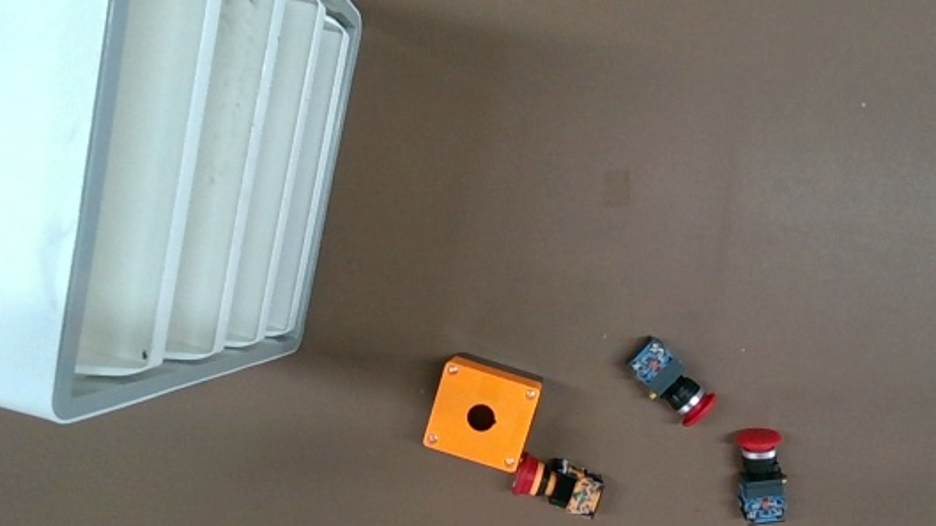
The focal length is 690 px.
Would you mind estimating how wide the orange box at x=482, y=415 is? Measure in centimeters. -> Probably around 7.8 centimeters.
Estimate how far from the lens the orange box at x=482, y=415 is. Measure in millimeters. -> 549 millimeters, roughly.
